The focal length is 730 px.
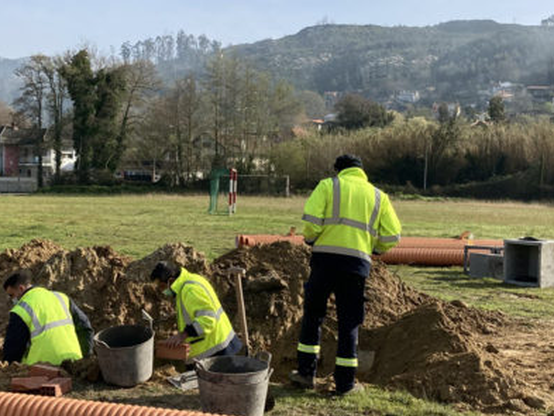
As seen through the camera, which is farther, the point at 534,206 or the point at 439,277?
the point at 534,206

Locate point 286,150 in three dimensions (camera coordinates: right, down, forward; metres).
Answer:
(0.68, -4.53, 57.92)

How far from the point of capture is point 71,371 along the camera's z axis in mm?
6340

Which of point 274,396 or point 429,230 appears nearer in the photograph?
point 274,396

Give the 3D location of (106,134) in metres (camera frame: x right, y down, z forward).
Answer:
(-13.97, -6.01, 58.76)

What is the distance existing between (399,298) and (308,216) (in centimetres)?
305

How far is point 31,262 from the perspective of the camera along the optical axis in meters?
8.76

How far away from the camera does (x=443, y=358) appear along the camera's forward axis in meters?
6.65

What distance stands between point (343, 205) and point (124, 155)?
2208 inches

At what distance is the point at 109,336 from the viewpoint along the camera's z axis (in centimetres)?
657

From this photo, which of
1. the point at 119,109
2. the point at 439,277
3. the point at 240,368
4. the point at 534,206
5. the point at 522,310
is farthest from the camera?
the point at 119,109

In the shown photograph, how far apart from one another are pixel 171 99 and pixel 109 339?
56.8 meters

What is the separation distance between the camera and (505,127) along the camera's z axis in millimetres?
59424

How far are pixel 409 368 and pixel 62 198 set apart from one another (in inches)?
1732

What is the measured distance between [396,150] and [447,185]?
485cm

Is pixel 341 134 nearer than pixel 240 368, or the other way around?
pixel 240 368

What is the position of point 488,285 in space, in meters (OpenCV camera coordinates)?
(3.62, 1.35, 13.21)

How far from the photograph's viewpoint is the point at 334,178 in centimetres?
628

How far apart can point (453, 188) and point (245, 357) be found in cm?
5363

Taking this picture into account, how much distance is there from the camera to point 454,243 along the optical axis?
52.6 ft

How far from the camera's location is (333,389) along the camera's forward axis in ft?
20.8

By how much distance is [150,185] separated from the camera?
57.3m

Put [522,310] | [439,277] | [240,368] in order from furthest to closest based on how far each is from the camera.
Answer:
[439,277] > [522,310] > [240,368]
